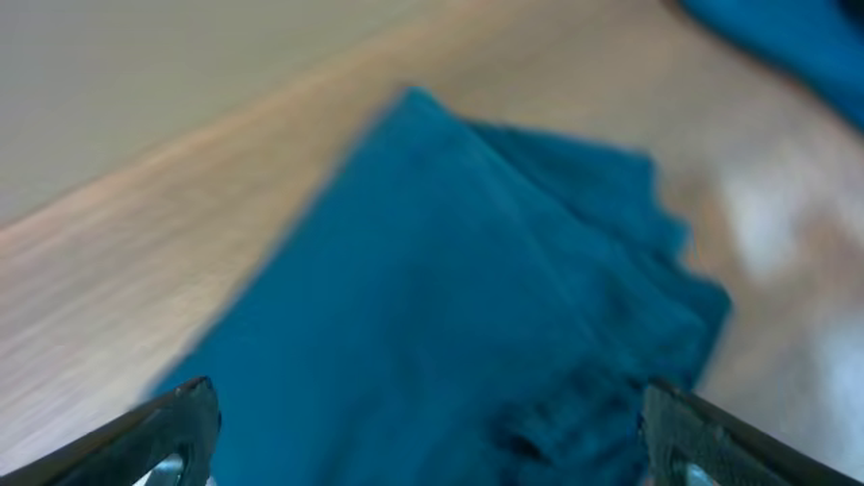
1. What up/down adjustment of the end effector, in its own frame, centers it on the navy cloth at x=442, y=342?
The up/down move of the end effector in its own frame that lines it up with the navy cloth at x=442, y=342 is 9.9 cm down.
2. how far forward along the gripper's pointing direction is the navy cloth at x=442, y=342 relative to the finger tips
The approach depth from the fingertips to the navy cloth at x=442, y=342 is about 14.4 cm.
